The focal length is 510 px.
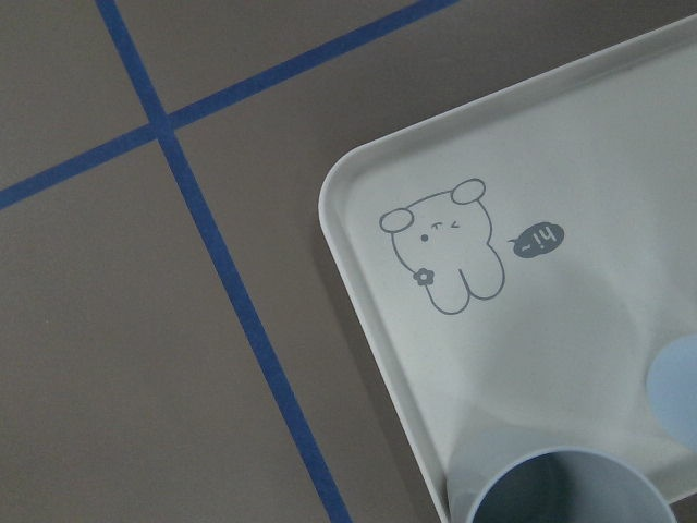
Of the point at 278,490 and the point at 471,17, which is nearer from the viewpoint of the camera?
the point at 278,490

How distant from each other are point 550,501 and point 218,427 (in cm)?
17.1

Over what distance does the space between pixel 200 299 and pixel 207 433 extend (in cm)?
6.9

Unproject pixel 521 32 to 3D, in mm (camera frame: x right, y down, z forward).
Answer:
(96, -130, 282)

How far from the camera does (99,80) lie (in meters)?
0.280

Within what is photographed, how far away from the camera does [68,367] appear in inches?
10.43

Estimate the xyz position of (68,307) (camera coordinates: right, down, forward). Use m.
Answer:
(-0.149, 0.023, 0.268)

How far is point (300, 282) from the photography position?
0.269m

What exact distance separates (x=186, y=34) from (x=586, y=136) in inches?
8.93

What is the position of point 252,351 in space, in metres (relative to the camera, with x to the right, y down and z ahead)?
(-0.051, 0.045, 0.265)

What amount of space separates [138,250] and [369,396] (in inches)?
5.70

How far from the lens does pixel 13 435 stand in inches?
10.29

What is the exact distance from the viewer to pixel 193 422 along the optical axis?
0.261 metres

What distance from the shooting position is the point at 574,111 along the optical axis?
274 millimetres

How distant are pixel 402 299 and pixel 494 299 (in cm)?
4.8

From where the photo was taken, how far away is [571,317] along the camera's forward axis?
26.4 cm

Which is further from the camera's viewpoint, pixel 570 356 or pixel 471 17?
pixel 471 17

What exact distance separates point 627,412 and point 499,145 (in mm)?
154

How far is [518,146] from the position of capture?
273 mm

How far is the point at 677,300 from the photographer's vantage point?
0.867ft
